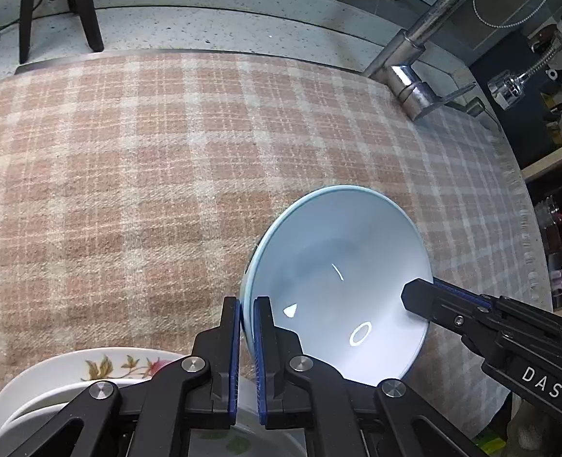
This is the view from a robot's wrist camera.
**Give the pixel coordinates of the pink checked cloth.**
[106, 177]

